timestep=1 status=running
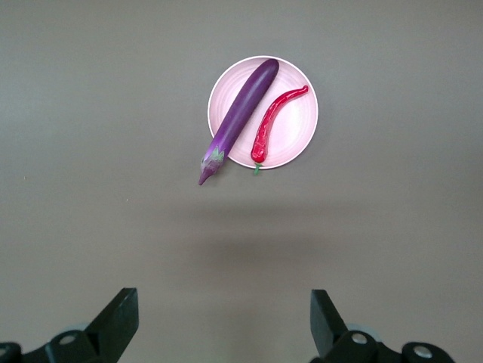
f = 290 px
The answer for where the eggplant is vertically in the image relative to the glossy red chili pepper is up.
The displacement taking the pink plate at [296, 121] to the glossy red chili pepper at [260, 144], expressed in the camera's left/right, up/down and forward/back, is 6 cm to the left, 4 cm down and 1 cm back.
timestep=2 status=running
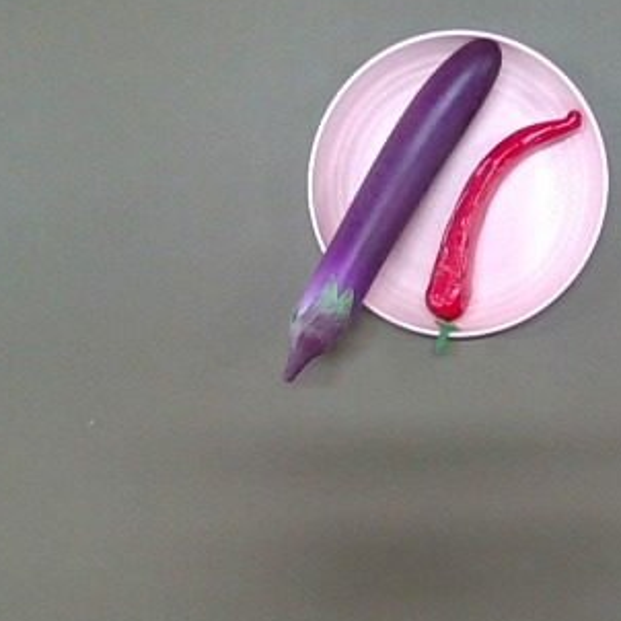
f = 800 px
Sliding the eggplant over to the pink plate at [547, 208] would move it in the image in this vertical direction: down.
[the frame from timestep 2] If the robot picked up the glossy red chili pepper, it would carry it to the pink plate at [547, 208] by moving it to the right in the frame.
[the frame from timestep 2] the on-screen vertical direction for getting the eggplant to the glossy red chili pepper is down
